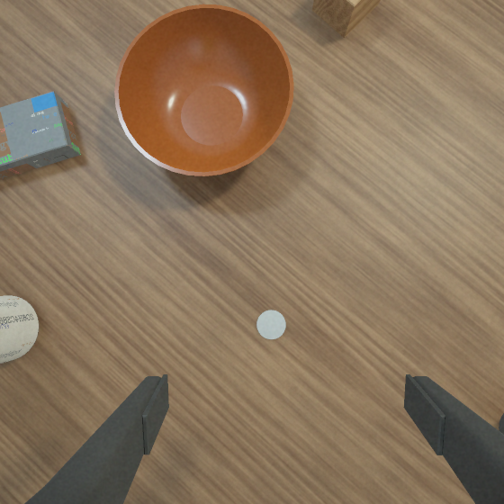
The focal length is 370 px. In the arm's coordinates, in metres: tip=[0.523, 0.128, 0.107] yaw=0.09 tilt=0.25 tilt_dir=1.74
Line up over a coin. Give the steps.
Coin: pixel (271, 324)
Going straight down, the gripper lands at: (273, 331)
Offset right in the picture ≈ -0.002 m
Offset up in the picture ≈ 0.006 m
Picture right, in the arm's axes = (cos(yaw), sin(yaw)) = (cos(0.09), sin(0.09)) = (0.996, 0.090)
Picture up, in the arm's axes = (-sin(yaw), cos(yaw)) = (-0.090, 0.996)
Move = offset right * picture right + offset up * picture up = -0.002 * (0.996, 0.090) + 0.006 * (-0.090, 0.996) = (-0.003, 0.006) m
Goal = tip + move = (0.523, 0.128) + (-0.003, 0.006) = (0.520, 0.134) m
Length of the move = sqrt((-0.003)^2 + 0.006^2) = 0.007 m
Lined up already (within 0.02 m)? 0.007 < 0.02, so yes
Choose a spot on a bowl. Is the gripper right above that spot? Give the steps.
Bowl: pixel (203, 90)
Going straight down, the gripper lands at: (273, 331)
Offset right in the picture ≈ -0.059 m
Offset up in the picture ≈ 0.206 m
Picture right, in the arm's axes = (cos(yaw), sin(yaw)) = (cos(0.09), sin(0.09)) = (0.996, 0.090)
Picture up, in the arm's axes = (-sin(yaw), cos(yaw)) = (-0.090, 0.996)
Move = offset right * picture right + offset up * picture up = -0.059 * (0.996, 0.090) + 0.206 * (-0.090, 0.996) = (-0.077, 0.200) m
Goal = tip + move = (0.523, 0.128) + (-0.077, 0.200) = (0.446, 0.328) m
Length of the move = sqrt((-0.077)^2 + 0.200^2) = 0.214 m
Lined up (within 0.02 m)? 0.214 >= 0.02, so no
